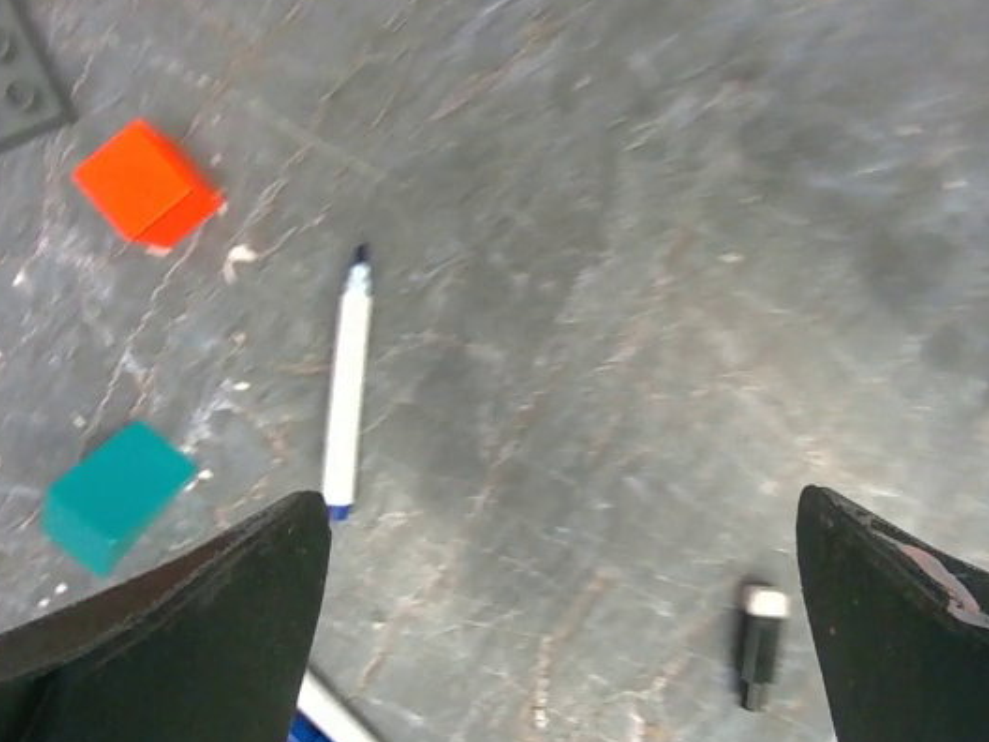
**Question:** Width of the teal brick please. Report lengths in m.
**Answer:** 0.027 m.

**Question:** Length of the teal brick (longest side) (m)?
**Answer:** 0.044 m.

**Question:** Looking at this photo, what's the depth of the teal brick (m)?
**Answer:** 0.247 m.

